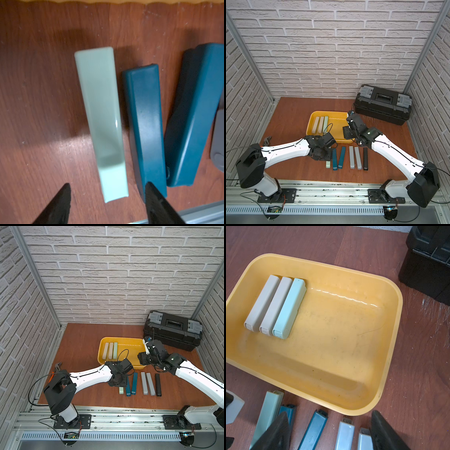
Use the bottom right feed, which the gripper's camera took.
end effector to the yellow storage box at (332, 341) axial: 21.8 centimetres
